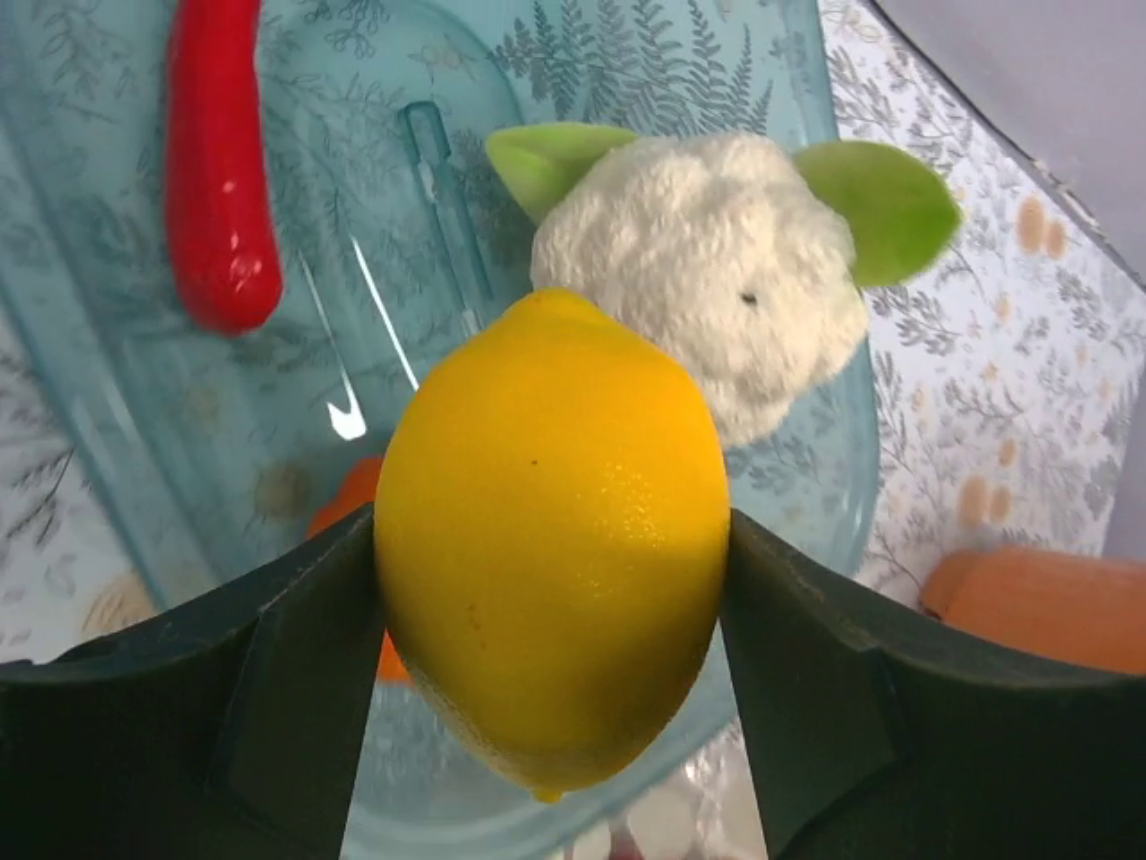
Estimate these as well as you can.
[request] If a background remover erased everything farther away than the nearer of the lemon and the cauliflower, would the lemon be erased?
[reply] no
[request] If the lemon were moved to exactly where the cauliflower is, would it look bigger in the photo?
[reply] no
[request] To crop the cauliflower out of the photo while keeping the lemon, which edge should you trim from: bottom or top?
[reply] top
